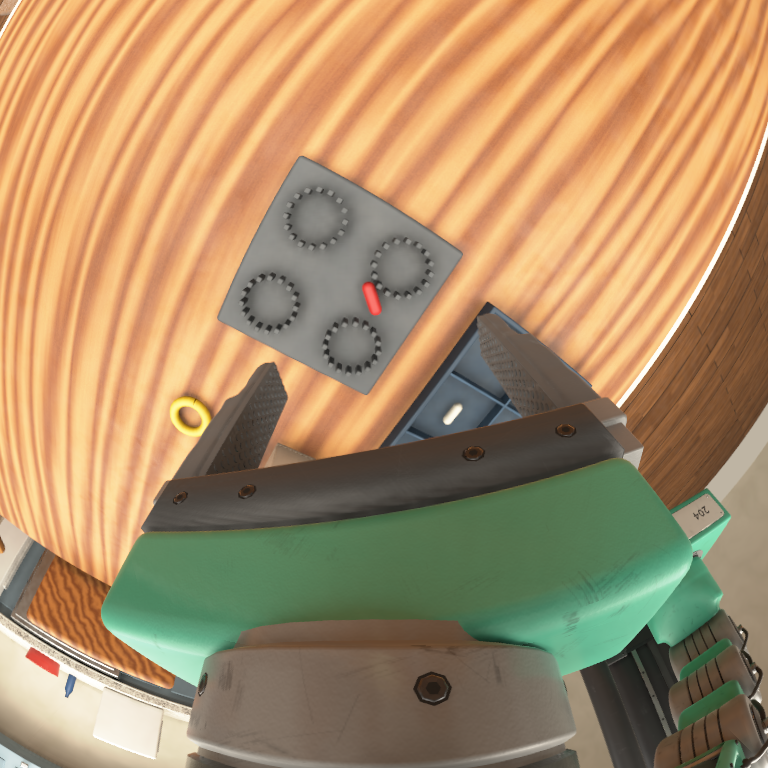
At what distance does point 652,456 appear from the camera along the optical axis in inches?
63.55

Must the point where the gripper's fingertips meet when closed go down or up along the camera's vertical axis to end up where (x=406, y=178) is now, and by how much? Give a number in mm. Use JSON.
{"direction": "up", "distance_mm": 173}

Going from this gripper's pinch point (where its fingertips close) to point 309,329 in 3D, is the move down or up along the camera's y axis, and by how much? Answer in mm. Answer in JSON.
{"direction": "up", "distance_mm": 39}

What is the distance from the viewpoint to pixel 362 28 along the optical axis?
0.200m

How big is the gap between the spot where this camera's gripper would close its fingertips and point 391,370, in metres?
0.185

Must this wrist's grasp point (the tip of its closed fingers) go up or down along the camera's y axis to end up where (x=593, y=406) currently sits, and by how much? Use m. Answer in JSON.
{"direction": "down", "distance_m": 0.020}

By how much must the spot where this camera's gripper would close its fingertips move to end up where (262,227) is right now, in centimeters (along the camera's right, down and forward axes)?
(-10.7, -12.8, 9.6)

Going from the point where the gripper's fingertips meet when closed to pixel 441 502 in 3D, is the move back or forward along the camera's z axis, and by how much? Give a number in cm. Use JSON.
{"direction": "back", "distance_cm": 12.5}

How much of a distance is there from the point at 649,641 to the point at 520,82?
93.5 centimetres

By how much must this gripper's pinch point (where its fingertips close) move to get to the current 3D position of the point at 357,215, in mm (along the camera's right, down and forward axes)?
(-20, -136, 100)

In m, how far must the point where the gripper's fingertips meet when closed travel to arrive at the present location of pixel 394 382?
0.193

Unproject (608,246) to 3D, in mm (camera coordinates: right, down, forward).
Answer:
(255, -156, 318)

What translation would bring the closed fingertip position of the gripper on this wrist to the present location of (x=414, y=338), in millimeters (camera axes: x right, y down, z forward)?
(35, -33, 170)

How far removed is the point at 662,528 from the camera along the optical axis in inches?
1.50

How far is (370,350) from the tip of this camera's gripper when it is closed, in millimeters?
165

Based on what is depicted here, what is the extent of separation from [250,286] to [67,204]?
10.41 inches

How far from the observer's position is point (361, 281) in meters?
0.315

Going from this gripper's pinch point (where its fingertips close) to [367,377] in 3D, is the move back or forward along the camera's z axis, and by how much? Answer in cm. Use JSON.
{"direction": "forward", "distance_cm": 17.7}

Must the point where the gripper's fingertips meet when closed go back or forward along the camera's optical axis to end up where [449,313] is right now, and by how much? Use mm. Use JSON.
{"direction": "forward", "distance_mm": 160}

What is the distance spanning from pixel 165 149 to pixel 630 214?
502 millimetres
